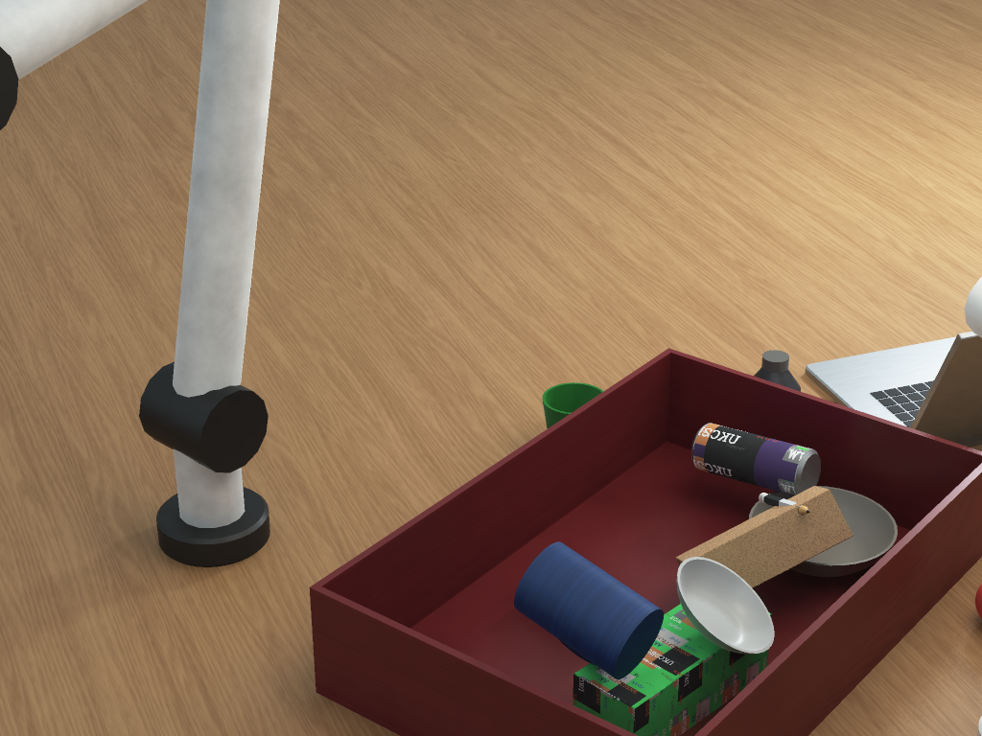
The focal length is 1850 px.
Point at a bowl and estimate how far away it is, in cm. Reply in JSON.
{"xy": [723, 607], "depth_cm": 171.5}
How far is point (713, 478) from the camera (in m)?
2.077
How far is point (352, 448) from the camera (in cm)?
214.7
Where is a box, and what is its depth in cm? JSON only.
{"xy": [778, 538], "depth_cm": 180.3}
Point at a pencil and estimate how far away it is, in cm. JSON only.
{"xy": [781, 502], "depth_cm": 185.0}
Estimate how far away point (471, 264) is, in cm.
259.6
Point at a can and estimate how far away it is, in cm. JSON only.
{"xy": [755, 459], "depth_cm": 196.0}
